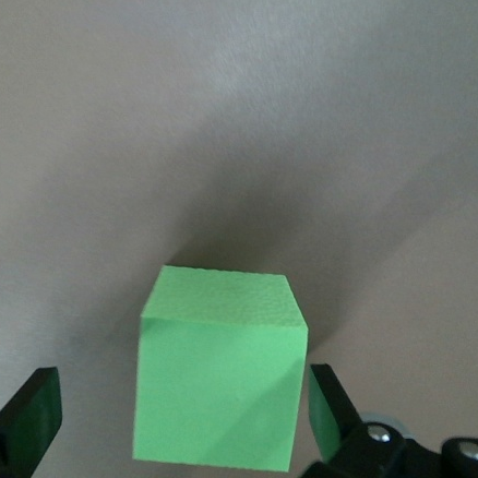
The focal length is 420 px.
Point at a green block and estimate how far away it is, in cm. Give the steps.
Position in the image: (224, 335)
Edge pixels: (139, 361), (302, 375)
Apparent span = √((302 − 139)² + (375 − 361)²) = 164 px
Actual span ≈ 6.2 cm
Depth = focal length × actual span / apparent span = 420 × 6.2 / 164 = 15.9 cm
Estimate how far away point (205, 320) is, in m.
0.158
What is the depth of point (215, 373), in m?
0.160
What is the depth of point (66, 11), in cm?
18.7
